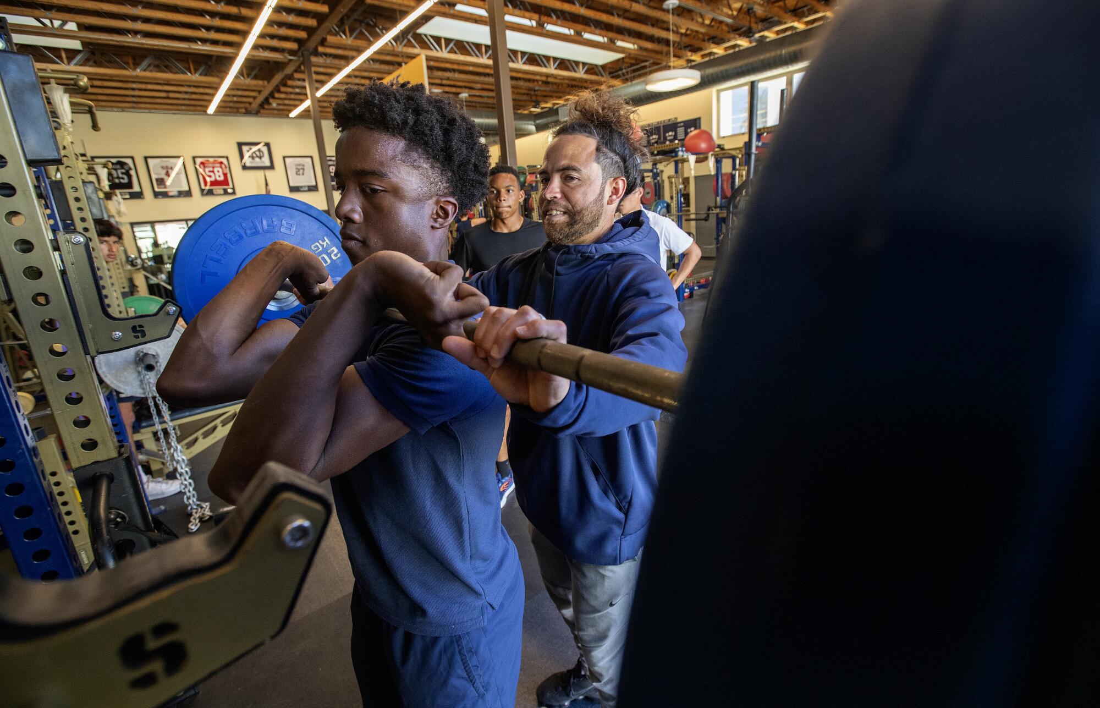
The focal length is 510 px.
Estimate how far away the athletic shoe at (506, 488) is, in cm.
274.0
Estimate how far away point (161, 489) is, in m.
2.867
